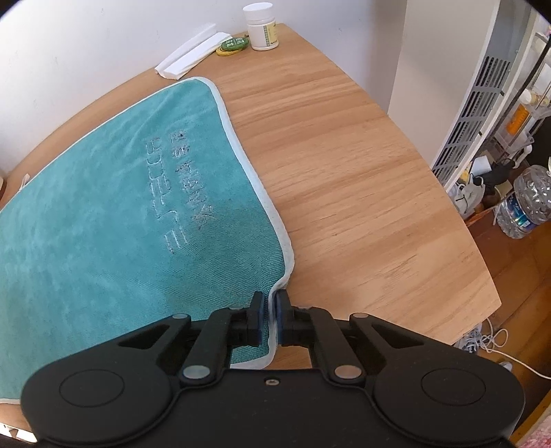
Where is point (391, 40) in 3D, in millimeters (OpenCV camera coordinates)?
(269, -425, 388)

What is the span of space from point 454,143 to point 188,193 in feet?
1.378

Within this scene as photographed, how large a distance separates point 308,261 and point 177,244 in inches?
3.95

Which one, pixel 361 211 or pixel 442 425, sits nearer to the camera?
pixel 442 425

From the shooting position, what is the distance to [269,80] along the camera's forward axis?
263 millimetres

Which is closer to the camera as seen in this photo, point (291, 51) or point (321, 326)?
point (321, 326)

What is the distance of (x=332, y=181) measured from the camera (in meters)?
0.197

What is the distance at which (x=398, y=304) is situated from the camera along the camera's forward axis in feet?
0.505

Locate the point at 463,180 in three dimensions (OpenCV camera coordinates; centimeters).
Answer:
(70.3, -20.2, 70.9)

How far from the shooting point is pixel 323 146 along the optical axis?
0.696ft

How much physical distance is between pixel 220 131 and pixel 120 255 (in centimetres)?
14.8

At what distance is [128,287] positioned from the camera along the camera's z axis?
0.186 m

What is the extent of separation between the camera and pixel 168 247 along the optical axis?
0.193 meters

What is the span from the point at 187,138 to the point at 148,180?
0.058 m

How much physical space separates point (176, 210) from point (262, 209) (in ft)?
0.239

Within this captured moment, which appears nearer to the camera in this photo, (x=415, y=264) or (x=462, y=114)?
(x=415, y=264)

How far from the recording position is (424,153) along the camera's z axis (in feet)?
1.269

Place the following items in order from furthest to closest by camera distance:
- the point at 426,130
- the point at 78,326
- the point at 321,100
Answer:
the point at 426,130, the point at 321,100, the point at 78,326

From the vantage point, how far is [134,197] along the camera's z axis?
219mm

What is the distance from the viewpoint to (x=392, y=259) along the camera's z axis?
0.545ft

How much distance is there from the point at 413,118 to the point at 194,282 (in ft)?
1.477

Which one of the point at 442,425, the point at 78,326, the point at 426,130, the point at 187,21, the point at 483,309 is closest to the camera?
the point at 442,425

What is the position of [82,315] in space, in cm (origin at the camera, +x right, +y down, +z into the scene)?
(-16.9, 7.2, 18.4)
